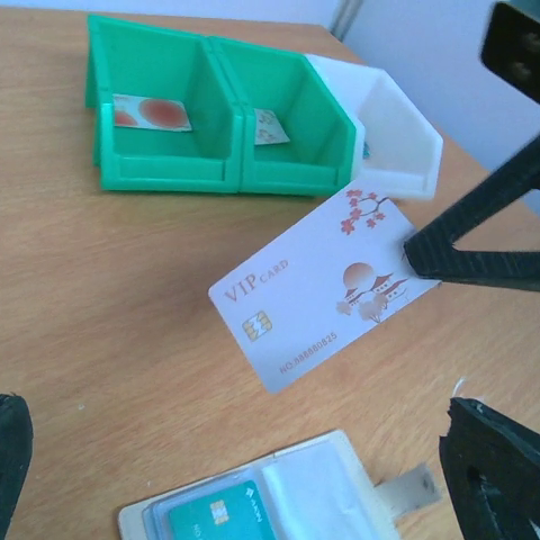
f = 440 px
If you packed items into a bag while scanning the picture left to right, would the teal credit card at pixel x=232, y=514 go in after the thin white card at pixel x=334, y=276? No.
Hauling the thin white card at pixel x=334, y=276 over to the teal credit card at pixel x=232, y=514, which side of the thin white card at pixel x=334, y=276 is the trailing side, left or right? Right.
